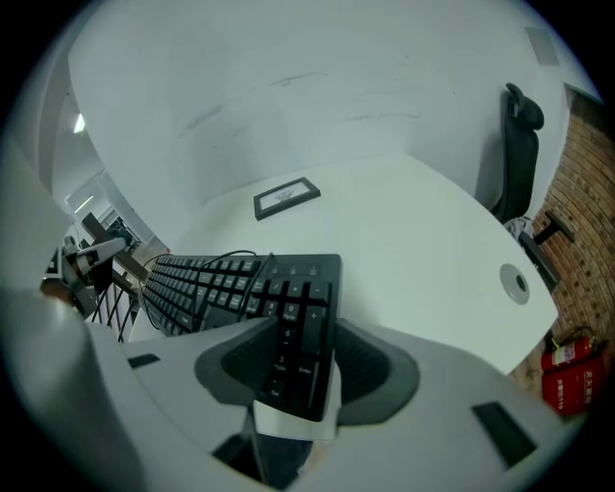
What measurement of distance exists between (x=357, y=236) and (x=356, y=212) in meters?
0.06

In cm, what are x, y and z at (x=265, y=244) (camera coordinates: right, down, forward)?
(-7.5, 0.0, 24.7)

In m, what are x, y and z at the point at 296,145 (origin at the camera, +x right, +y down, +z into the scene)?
(-0.040, -0.320, 0.414)

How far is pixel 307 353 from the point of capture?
8.9 centimetres

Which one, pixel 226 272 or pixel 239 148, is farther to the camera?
pixel 239 148

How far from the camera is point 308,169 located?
0.46 metres

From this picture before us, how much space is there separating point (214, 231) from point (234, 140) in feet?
1.03

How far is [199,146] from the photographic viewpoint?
379 millimetres

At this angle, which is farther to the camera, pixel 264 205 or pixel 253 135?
pixel 253 135

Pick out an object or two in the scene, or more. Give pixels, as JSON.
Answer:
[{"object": "black plastic keyboard", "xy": [289, 289]}]

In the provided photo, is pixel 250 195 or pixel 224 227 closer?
pixel 224 227

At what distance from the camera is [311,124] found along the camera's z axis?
36.8 centimetres

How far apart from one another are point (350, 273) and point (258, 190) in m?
0.39

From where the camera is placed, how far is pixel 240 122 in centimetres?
34.9

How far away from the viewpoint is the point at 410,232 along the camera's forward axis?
19.3cm

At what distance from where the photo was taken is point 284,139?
39.9cm

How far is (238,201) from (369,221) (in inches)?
15.01

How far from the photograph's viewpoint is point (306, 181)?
363mm
